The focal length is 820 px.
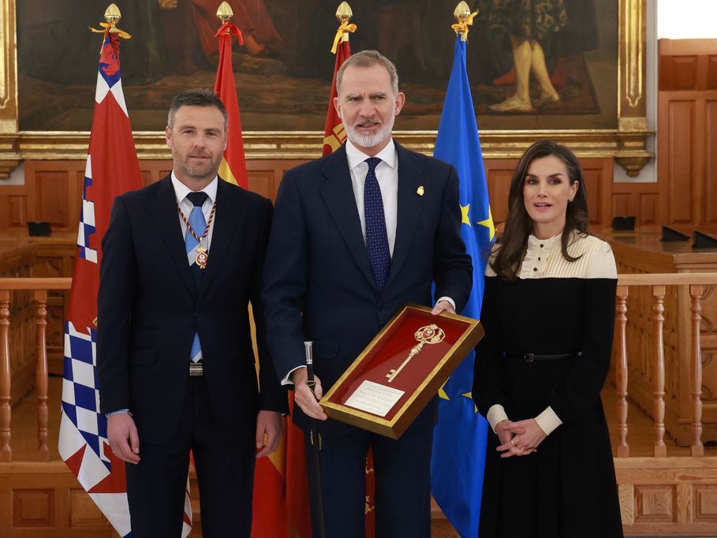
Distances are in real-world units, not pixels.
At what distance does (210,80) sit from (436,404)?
713 cm

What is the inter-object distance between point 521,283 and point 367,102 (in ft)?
2.39

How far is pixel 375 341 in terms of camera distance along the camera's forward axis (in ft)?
7.64

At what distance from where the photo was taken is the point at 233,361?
8.47 ft

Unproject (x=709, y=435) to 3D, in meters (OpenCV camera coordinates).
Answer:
(2.37, 1.13, 5.55)

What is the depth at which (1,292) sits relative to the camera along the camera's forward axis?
13.6ft

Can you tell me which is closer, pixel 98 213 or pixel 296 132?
pixel 98 213

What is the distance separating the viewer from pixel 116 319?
250 centimetres

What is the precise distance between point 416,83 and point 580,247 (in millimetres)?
6732

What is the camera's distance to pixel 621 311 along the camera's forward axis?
424 cm

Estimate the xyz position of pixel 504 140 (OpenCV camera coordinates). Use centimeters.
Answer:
(158, -140, 893)

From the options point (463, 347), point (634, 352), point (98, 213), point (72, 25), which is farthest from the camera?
point (72, 25)

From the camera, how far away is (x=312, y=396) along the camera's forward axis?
7.50 ft

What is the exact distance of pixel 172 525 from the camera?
102 inches

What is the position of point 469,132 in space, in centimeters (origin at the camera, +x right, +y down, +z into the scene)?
(54, -66, 400)

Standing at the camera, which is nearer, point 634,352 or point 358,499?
point 358,499

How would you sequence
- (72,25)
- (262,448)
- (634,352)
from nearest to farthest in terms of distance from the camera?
1. (262,448)
2. (634,352)
3. (72,25)

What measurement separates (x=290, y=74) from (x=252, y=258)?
6.71 m

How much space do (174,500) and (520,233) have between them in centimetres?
138

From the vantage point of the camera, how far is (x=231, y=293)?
2.58 m

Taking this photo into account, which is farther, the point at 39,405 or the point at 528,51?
the point at 528,51

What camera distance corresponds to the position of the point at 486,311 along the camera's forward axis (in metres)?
2.61

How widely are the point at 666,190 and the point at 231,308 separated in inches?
297
